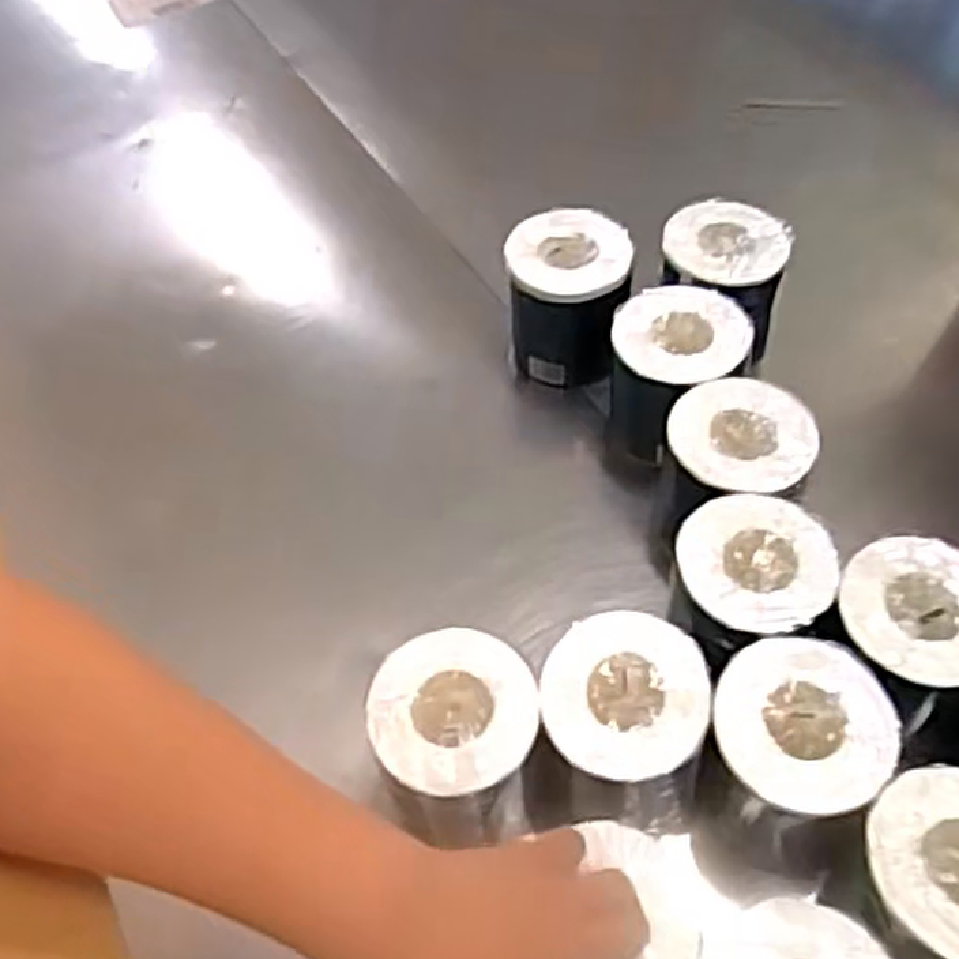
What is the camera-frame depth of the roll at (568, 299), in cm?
83.5
